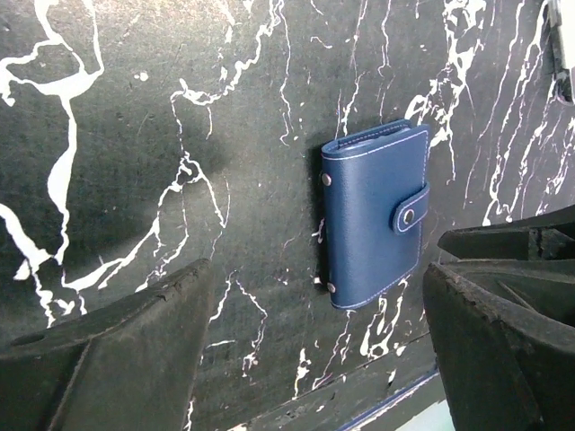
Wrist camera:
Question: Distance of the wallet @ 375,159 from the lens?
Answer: That's 20.8 cm.

